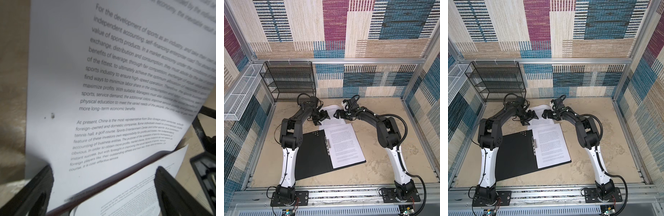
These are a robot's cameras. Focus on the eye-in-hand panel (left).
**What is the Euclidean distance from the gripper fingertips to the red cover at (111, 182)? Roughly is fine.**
approx 5 cm

